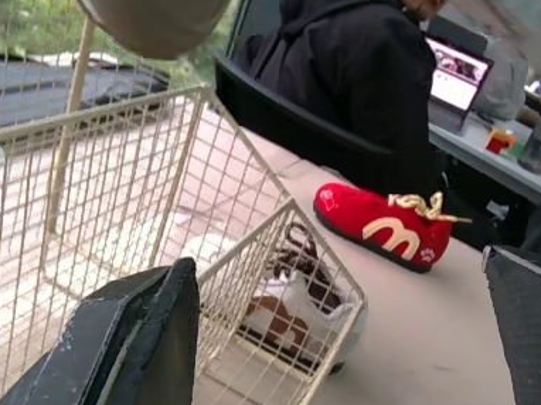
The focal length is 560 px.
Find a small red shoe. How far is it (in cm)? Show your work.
Pixel: (397, 225)
Edge pixels: (331, 184), (448, 243)
Apparent span = √((448 − 331)² + (243 − 184)²) = 131 px
True span ≈ 15.0 cm
Depth = focal length × true span / apparent span = 560 × 15.0 / 131 = 64.1 cm
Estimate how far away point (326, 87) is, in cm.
93.7
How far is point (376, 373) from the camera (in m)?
0.45
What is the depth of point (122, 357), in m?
0.07
